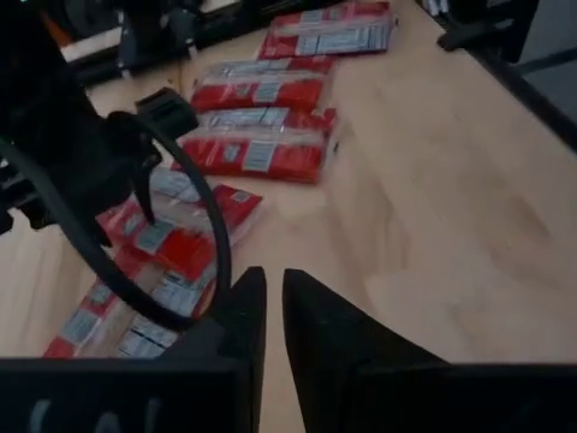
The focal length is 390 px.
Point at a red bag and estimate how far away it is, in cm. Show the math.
Location: (343, 29)
Edge pixels: (268, 32), (392, 25)
Size in the image = sqrt((392 - 268)**2 + (32 - 25)**2) = 124 px
Actual size ~ 15.9 cm
Distance from the camera = focal length * actual size / size in the image = 390 * 15.9 / 124 = 50.0 cm
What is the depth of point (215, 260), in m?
0.336
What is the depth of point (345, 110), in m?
0.418
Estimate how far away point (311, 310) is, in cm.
7.8
